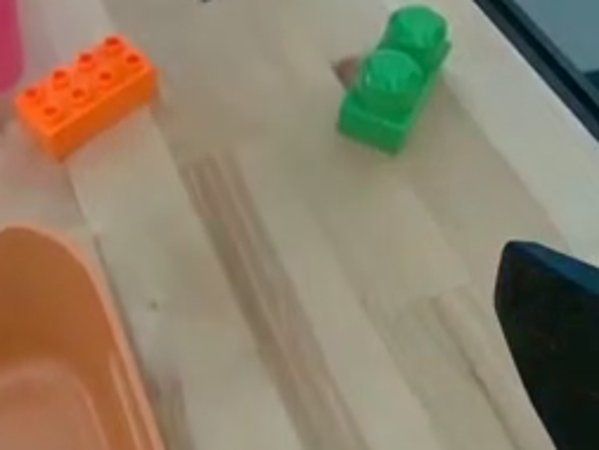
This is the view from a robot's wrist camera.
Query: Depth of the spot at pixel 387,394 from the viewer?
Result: 303 mm
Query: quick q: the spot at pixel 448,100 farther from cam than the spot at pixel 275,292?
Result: Yes
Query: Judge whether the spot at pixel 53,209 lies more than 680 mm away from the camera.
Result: No
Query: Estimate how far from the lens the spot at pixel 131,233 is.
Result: 330 mm
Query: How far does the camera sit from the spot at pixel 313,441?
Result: 291 mm
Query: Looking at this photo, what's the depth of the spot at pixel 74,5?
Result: 402 mm
